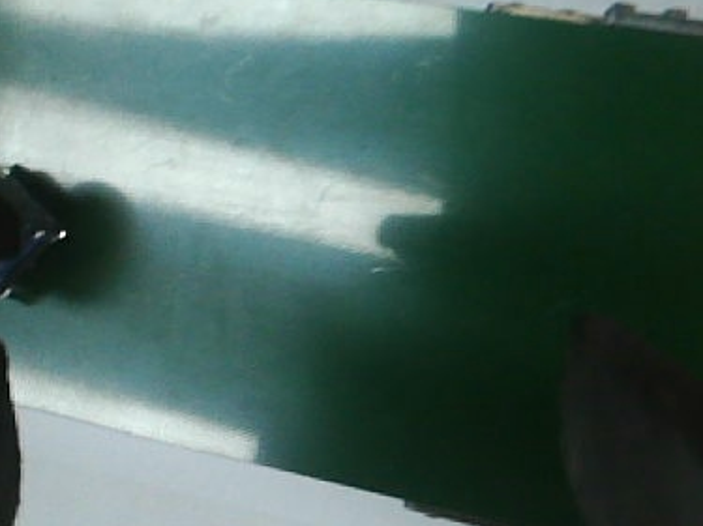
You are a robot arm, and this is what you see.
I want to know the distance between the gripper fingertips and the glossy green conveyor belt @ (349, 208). The glossy green conveyor belt @ (349, 208) is 0.158 metres away.
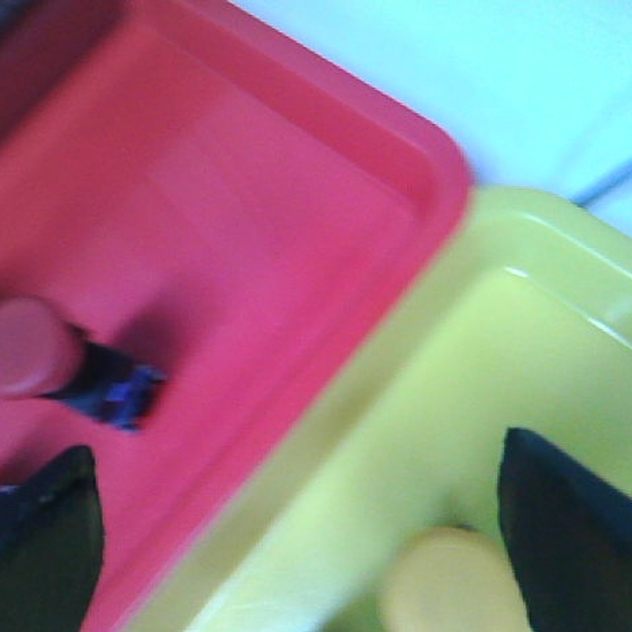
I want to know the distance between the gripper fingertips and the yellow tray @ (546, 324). The yellow tray @ (546, 324) is 0.182 metres away.
